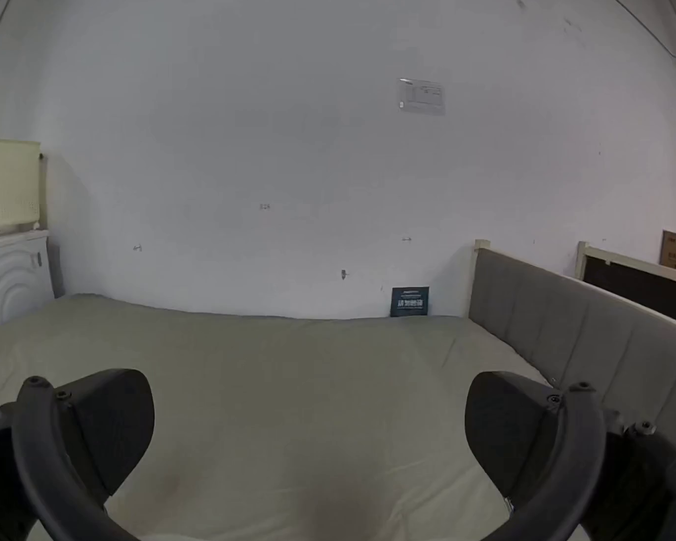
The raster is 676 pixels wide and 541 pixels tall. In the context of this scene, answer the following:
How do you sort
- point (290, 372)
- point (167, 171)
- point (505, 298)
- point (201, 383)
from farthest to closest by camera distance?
point (167, 171)
point (505, 298)
point (290, 372)
point (201, 383)

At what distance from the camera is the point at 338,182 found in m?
1.087

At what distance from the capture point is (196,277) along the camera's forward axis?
3.747 ft

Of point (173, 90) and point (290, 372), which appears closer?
point (290, 372)

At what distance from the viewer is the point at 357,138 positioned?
3.433ft

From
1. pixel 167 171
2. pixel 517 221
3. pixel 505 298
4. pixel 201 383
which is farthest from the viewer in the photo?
pixel 517 221

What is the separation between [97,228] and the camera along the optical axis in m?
1.052

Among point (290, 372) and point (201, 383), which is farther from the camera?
point (290, 372)

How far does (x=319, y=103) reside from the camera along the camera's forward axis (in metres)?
0.998

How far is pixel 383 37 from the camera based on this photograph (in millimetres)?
928

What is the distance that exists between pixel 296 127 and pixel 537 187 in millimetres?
1201

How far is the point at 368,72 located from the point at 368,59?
6.4 cm

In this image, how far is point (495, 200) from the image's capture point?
114.8 cm

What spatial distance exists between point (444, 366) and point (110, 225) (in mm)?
1533

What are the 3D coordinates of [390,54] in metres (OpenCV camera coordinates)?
(0.248, -0.913, 0.953)

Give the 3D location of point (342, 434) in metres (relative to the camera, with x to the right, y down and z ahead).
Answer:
(0.016, 0.361, 0.557)

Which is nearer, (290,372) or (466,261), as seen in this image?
(290,372)

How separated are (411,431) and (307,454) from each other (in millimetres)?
230

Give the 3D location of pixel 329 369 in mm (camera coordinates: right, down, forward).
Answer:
(-21, 295, 804)

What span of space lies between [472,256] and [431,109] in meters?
0.671

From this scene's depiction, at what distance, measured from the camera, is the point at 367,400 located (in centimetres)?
67.0

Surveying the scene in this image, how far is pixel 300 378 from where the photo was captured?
0.754 metres

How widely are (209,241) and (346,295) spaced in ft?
2.080
